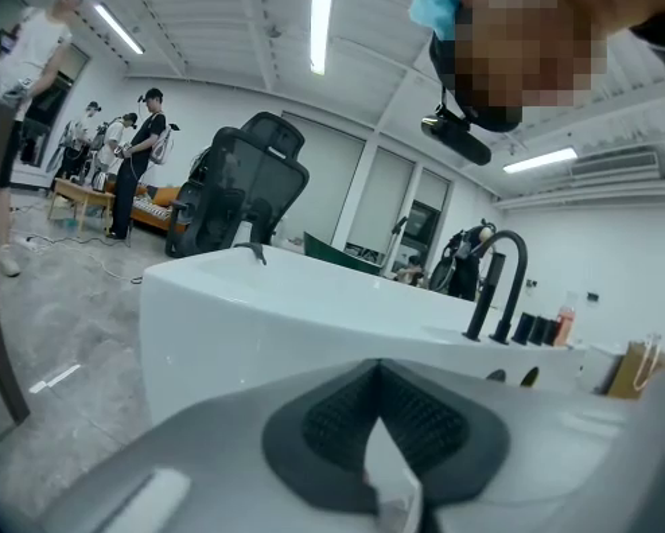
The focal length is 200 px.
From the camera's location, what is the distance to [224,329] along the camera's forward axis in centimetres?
26.4

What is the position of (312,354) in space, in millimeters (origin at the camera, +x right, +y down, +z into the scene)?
(-30, 125, 281)

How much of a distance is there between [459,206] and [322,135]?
2937mm

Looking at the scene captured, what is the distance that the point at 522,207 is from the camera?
2916 mm

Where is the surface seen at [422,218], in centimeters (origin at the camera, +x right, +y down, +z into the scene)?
(171.9, -93.7, 360.2)

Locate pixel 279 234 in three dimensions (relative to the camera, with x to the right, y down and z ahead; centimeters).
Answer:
(-86.9, -50.6, 329.1)

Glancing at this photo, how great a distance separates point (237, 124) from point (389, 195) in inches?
114.95

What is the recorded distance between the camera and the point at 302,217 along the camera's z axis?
11.078ft

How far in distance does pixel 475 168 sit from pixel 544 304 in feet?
9.069

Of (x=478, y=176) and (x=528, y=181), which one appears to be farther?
(x=478, y=176)

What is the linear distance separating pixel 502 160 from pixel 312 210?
3.368m

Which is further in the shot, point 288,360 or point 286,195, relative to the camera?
point 286,195

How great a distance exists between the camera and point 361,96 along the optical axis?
2479mm

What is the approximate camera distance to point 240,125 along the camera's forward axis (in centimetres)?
292.8

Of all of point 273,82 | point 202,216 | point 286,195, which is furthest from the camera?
point 273,82

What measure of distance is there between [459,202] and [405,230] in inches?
50.24

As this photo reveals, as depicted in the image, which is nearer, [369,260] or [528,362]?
[528,362]

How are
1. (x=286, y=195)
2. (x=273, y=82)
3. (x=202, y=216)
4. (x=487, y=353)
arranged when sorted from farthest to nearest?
(x=273, y=82) → (x=286, y=195) → (x=202, y=216) → (x=487, y=353)

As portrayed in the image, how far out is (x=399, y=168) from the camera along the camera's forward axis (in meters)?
3.337

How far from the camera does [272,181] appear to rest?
96.0 cm

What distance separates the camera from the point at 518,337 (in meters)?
0.372

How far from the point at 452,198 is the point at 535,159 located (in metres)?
1.755

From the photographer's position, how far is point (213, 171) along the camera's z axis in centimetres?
79.0
